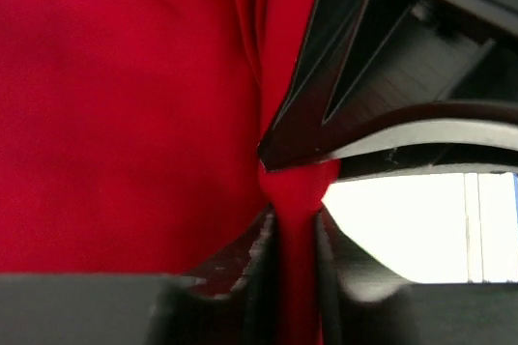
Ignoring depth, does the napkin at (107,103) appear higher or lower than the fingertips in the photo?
higher
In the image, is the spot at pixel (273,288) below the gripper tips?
yes
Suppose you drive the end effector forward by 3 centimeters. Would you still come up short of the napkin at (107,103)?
no
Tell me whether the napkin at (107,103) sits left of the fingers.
yes
